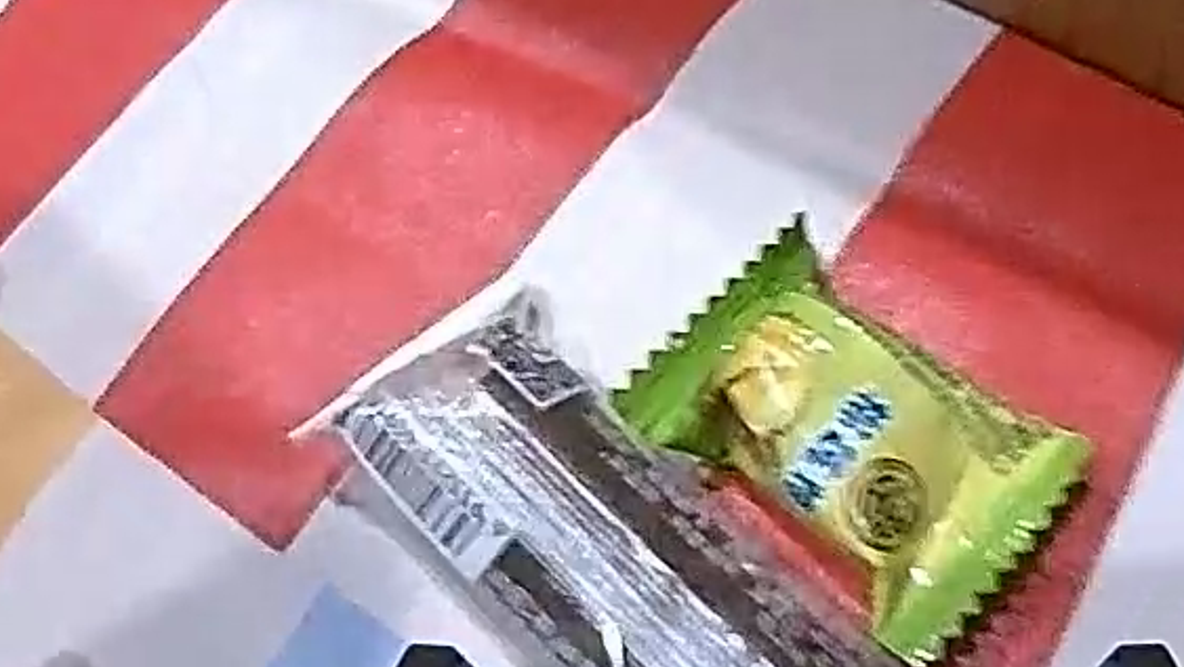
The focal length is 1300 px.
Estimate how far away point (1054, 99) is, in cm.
16.3
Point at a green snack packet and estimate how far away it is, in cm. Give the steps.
Pixel: (829, 415)
Edges: (709, 304), (1014, 569)
Size in the image = sqrt((1014 - 709)^2 + (569 - 304)^2) = 404 px
Physical size ≈ 4.3 cm
Depth = focal length * physical size / size in the image = 1300 * 4.3 / 404 = 13.8 cm
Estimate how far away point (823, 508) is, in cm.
12.9
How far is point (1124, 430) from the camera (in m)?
0.144
